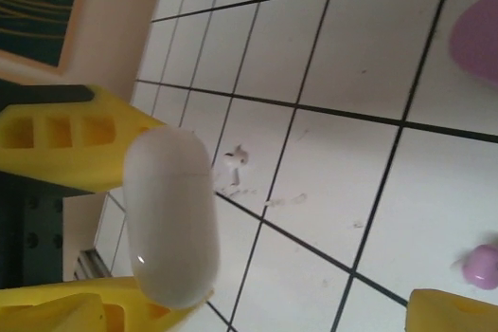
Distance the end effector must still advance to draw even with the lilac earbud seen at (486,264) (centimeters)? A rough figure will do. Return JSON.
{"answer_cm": 7}
